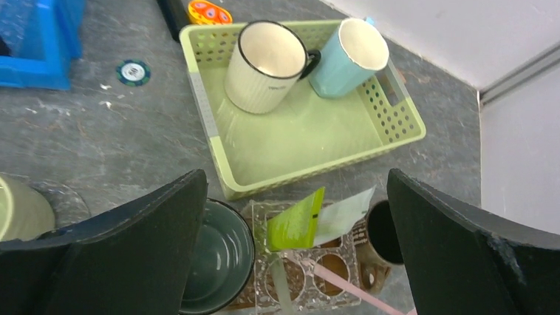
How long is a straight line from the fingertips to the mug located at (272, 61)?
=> About 29.2 cm.
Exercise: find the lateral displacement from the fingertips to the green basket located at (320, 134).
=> 3.2 cm to the right.
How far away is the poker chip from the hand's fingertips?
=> About 35.6 cm.
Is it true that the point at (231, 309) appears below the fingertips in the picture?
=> Yes.
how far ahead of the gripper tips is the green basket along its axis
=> About 22.6 cm.
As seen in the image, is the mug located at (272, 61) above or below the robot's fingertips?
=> Above.
